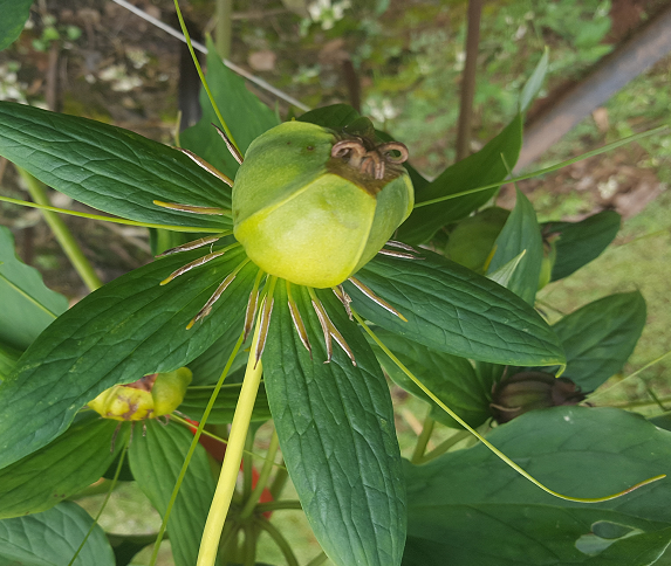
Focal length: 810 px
**width of the green seed capsule at [317, 201]?**
0.030 m

